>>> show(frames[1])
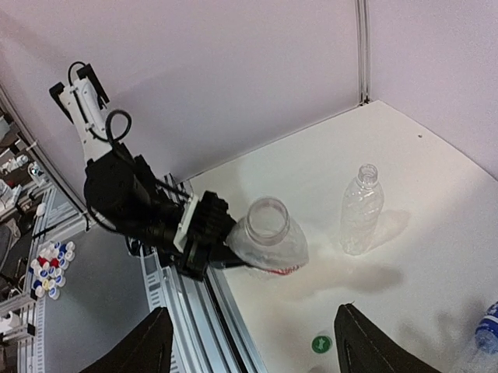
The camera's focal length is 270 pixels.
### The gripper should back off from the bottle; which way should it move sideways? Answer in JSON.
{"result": "left"}

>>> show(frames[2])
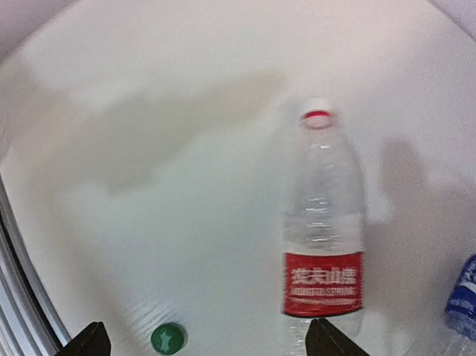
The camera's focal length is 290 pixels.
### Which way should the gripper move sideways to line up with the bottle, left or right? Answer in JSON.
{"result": "right"}

